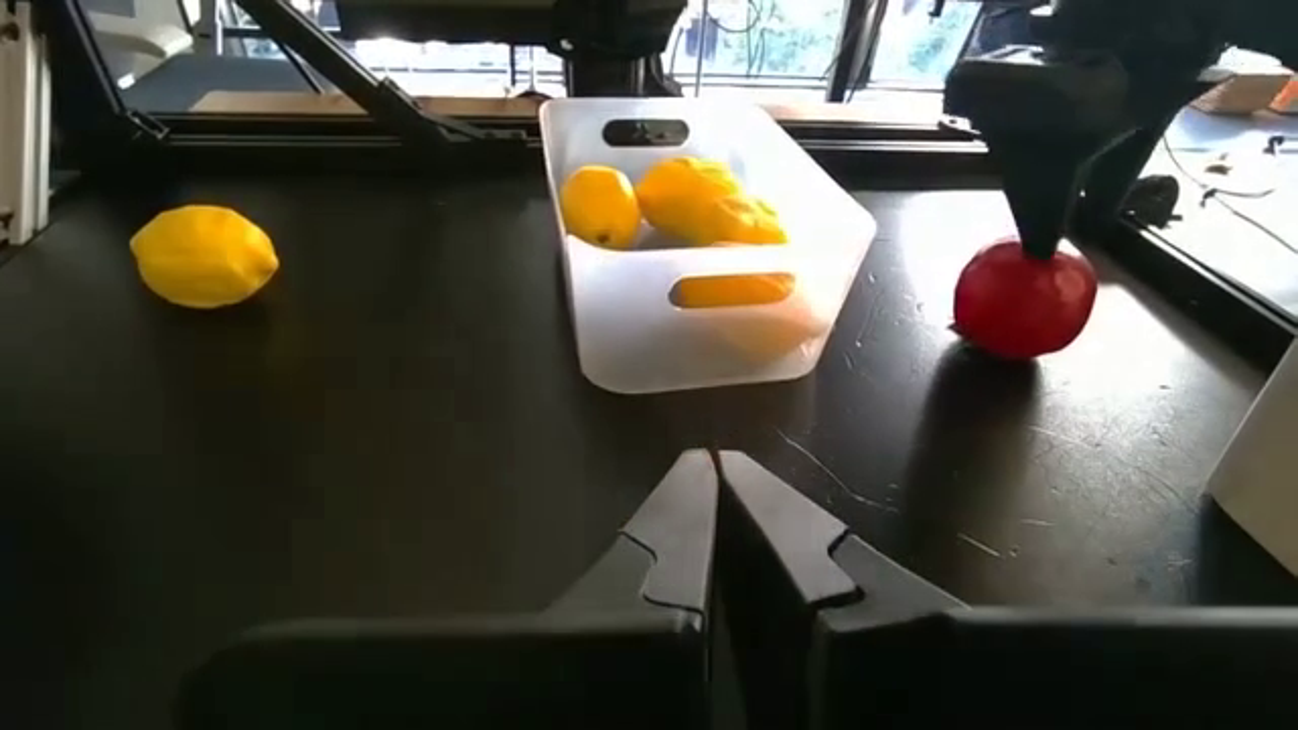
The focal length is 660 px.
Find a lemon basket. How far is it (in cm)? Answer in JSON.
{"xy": [660, 345], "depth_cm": 30.2}
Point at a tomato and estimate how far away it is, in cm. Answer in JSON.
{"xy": [1025, 297], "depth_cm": 33.4}
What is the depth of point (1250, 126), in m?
3.522
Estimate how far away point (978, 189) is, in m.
0.560
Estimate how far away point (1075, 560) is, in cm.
26.1
